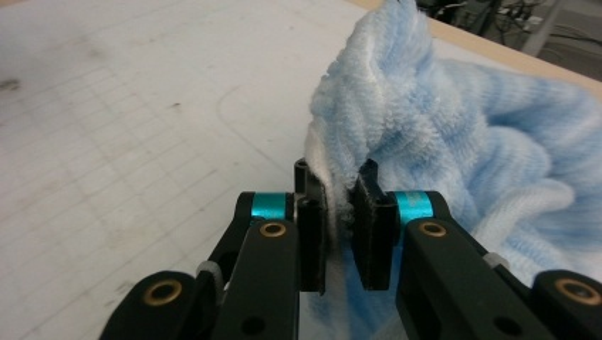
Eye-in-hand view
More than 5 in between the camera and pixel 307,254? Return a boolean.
false
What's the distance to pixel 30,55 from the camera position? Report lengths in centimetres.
29.7 cm
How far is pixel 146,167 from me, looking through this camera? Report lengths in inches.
8.2 in
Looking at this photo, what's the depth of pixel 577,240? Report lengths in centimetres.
13.4 cm
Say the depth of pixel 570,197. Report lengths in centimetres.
12.4 cm
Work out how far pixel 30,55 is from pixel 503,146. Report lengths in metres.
0.397 m
